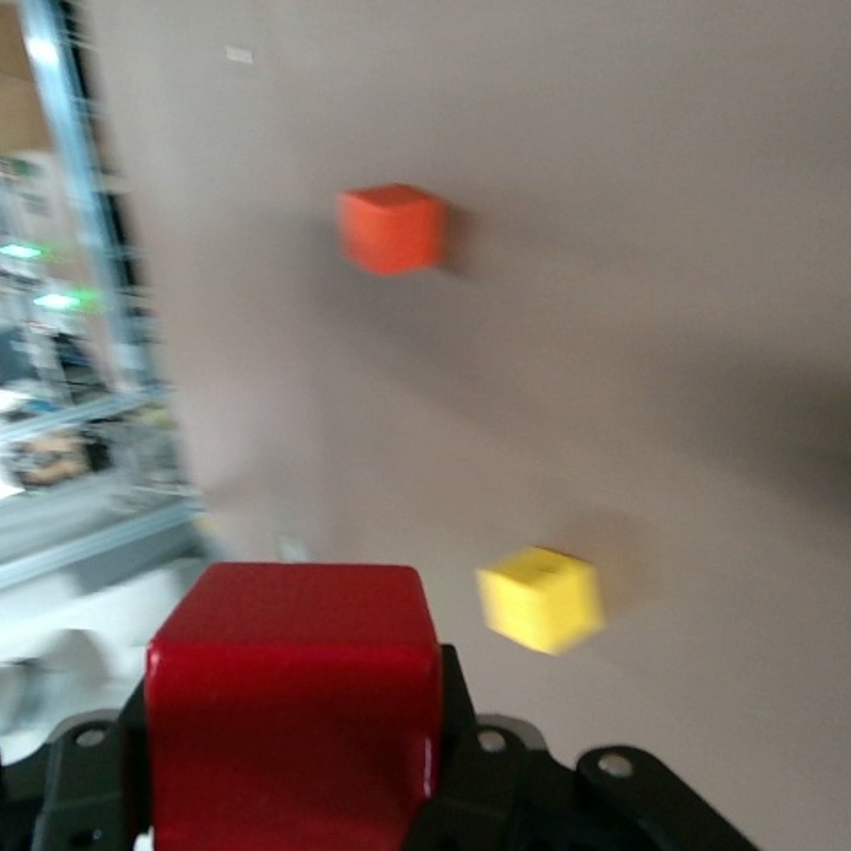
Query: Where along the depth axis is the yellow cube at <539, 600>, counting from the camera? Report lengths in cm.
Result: 45
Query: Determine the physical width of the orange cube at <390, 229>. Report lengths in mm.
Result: 77
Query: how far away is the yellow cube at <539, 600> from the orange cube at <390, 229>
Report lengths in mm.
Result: 270
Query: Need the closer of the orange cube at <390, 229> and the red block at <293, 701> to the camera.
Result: red block
